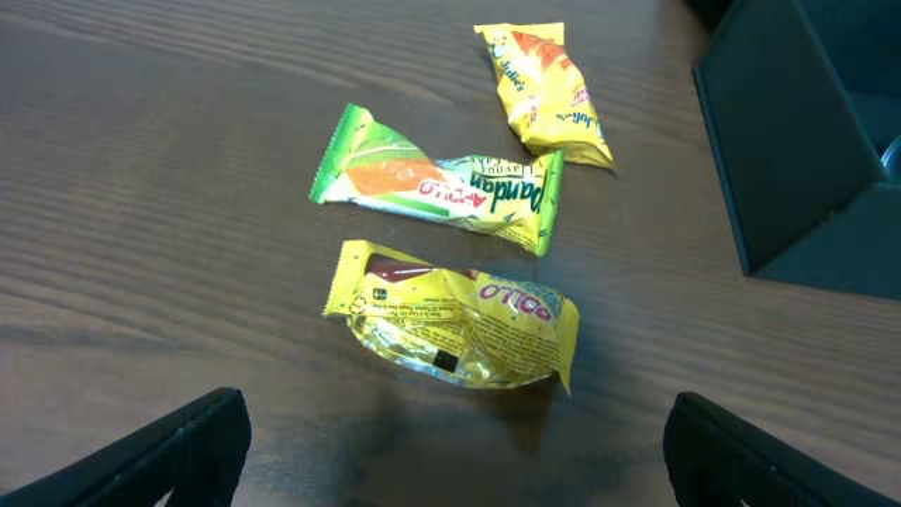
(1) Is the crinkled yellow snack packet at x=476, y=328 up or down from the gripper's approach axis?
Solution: It's down in the gripper's frame.
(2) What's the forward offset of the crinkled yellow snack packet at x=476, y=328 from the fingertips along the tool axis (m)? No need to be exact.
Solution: About 0.08 meters along the axis.
